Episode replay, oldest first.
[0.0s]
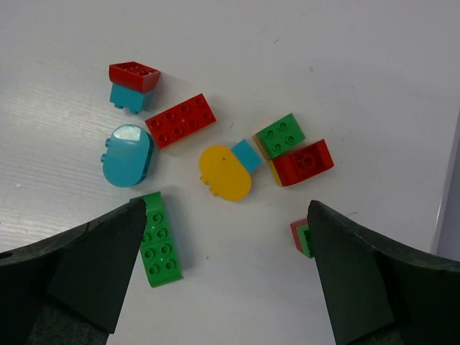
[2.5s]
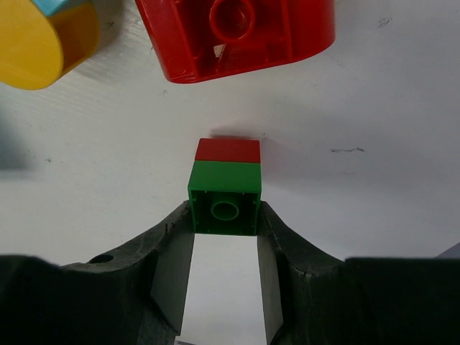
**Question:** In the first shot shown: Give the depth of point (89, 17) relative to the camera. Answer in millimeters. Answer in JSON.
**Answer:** {"answer_mm": 300}

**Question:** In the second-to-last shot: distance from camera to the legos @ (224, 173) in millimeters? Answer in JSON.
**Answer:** {"answer_mm": 289}

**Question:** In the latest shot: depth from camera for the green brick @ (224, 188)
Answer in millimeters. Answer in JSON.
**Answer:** {"answer_mm": 125}

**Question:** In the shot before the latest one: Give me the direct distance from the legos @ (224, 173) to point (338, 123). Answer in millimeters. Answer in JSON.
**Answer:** {"answer_mm": 158}

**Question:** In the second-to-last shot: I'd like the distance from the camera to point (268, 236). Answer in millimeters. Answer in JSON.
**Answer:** {"answer_mm": 328}

